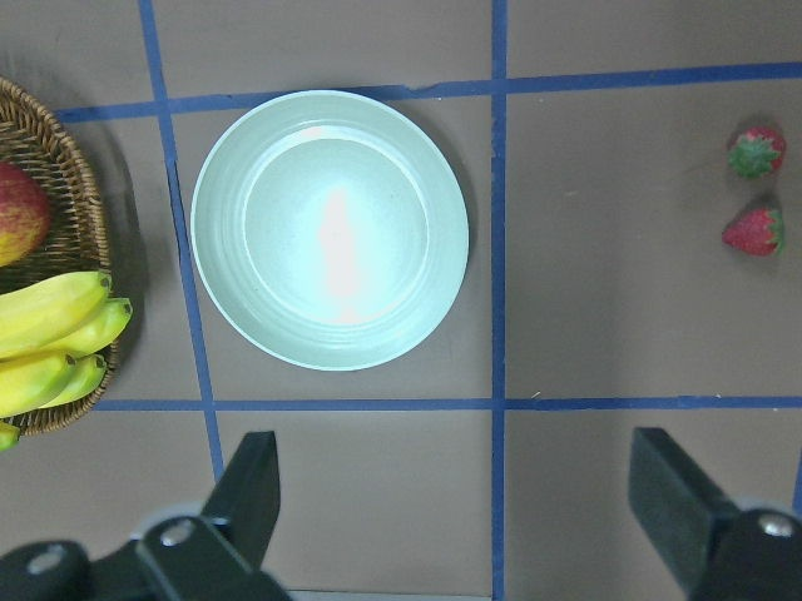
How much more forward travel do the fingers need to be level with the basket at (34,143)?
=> 28.6 centimetres in the pointing direction.
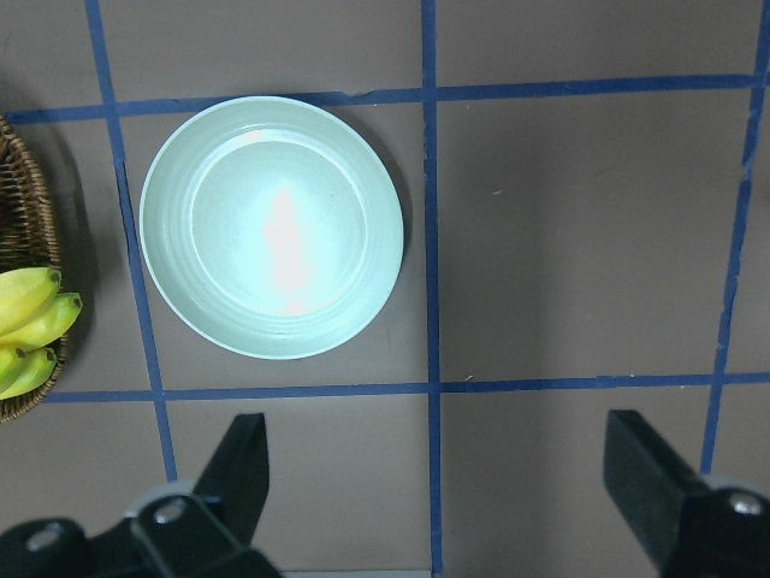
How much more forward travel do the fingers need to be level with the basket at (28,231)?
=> 28.1 centimetres in the pointing direction.
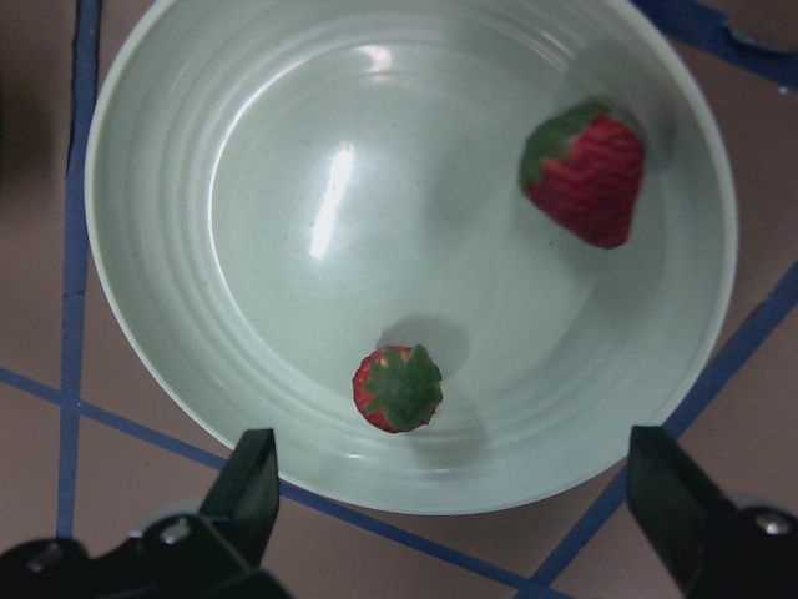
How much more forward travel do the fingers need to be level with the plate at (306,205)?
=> 4.5 centimetres in the pointing direction.
